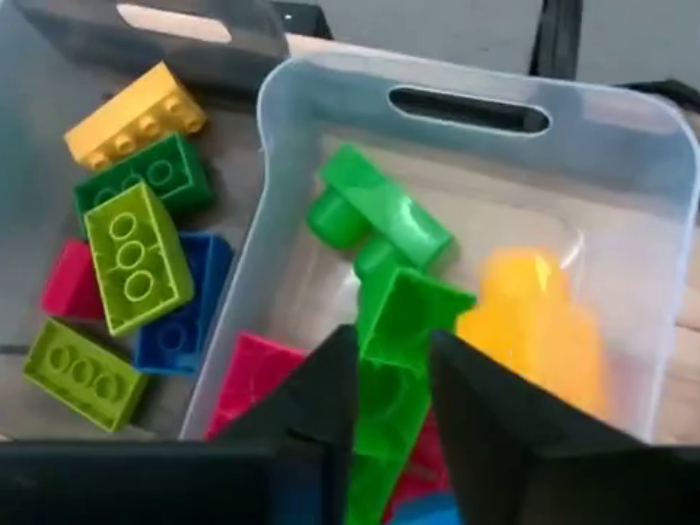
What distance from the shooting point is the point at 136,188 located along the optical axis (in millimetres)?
209

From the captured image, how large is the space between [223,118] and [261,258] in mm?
106

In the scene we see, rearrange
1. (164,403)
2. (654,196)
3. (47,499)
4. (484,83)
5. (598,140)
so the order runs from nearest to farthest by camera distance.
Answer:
(47,499) < (484,83) < (598,140) < (654,196) < (164,403)

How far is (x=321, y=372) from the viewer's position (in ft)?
0.261

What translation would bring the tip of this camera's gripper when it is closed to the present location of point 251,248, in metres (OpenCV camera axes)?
(-0.049, -0.024, 0.078)

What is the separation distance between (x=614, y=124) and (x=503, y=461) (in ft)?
0.450

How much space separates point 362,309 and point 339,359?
8.8 centimetres

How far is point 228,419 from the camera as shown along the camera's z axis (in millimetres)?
176

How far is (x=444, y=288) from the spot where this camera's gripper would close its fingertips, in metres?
0.058

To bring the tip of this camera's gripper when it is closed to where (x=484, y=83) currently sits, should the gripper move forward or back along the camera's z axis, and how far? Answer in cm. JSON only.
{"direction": "forward", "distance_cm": 4.3}

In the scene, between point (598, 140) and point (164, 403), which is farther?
point (164, 403)

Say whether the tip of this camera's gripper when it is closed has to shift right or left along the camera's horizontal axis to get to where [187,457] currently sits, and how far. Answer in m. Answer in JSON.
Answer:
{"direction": "left", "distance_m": 0.022}

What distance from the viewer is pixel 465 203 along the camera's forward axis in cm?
21.9

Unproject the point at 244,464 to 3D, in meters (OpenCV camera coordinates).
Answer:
(-0.008, 0.015, 0.035)

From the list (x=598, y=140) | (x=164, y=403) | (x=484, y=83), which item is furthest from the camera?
(x=164, y=403)

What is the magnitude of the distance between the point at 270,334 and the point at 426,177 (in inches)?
4.10

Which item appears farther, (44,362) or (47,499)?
(44,362)

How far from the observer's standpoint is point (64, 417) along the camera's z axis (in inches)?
9.70

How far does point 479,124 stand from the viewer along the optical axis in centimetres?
18.0

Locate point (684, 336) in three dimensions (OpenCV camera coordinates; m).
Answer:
(0.134, 0.030, 0.189)

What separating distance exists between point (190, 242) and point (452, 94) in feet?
0.432

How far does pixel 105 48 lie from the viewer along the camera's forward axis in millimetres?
243

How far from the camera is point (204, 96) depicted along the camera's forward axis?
0.261m

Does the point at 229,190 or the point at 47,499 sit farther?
the point at 229,190

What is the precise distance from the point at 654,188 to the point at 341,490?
18.1cm

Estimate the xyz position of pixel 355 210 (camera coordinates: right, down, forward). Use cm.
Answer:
(0.2, -2.2, 20.0)

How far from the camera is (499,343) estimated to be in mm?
150
